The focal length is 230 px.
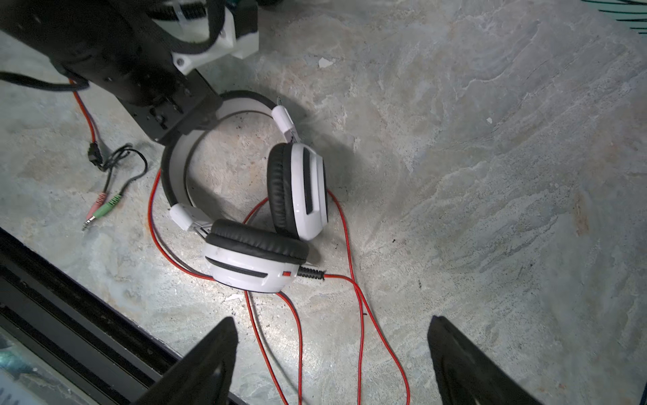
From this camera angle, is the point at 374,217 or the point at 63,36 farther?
the point at 374,217

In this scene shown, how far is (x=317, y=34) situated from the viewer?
33.2 cm

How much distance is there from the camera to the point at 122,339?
27.1 cm

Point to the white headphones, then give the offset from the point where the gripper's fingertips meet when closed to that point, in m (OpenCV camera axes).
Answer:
(298,196), offset (-0.030, -0.052, 0.117)

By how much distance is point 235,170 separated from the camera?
0.988ft

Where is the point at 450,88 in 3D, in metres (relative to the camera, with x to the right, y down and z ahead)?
(0.169, -0.149, 0.329)

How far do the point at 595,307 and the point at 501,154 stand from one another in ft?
0.718

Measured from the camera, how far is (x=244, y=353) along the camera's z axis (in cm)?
27.2

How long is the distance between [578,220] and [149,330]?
568 millimetres

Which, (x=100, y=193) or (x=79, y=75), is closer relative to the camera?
(x=79, y=75)

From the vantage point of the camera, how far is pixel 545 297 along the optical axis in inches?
11.57

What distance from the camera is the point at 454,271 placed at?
0.294 m

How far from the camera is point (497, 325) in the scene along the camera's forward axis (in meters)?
0.287

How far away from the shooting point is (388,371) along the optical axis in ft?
0.901

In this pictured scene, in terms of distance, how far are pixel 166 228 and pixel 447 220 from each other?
1.188 feet

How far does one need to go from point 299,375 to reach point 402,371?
0.398ft

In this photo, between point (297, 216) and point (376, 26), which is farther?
point (376, 26)

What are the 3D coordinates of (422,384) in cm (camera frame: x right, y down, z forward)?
(10.8, 20.9, 27.4)
